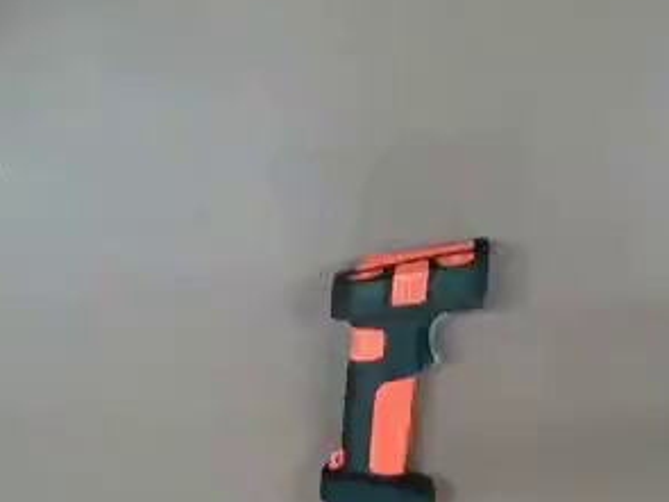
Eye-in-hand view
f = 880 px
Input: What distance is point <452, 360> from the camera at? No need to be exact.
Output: Around 60 centimeters.
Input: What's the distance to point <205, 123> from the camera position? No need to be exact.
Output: Around 62 centimeters.
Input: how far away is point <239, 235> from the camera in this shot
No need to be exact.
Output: Around 61 centimeters.
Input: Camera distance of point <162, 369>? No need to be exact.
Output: Around 62 centimeters.
